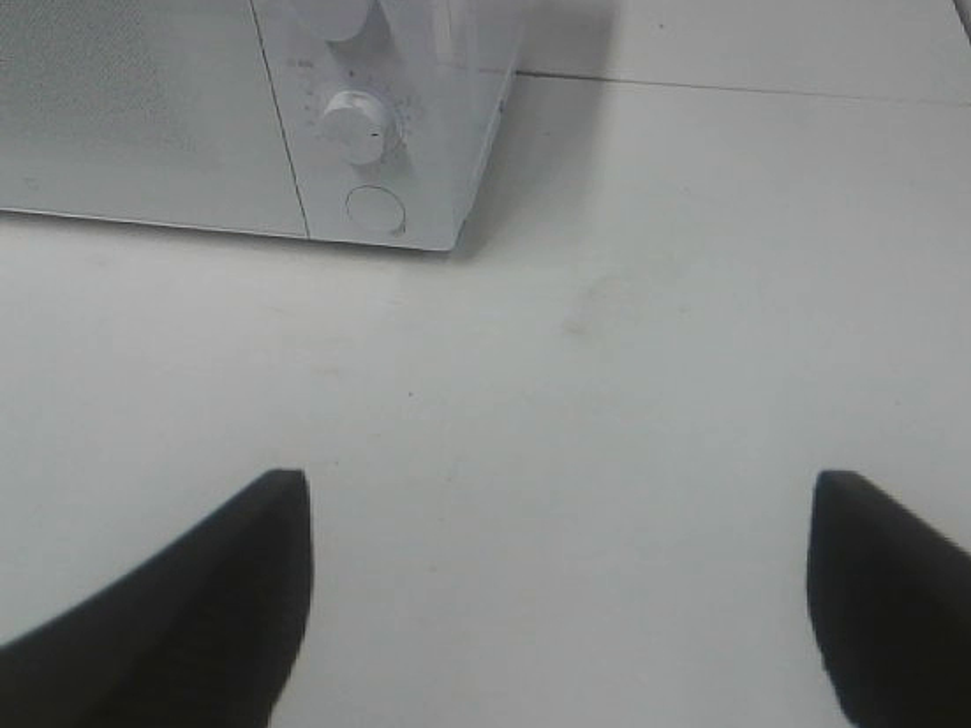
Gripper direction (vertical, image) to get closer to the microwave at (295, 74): up.
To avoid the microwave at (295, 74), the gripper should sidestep right.
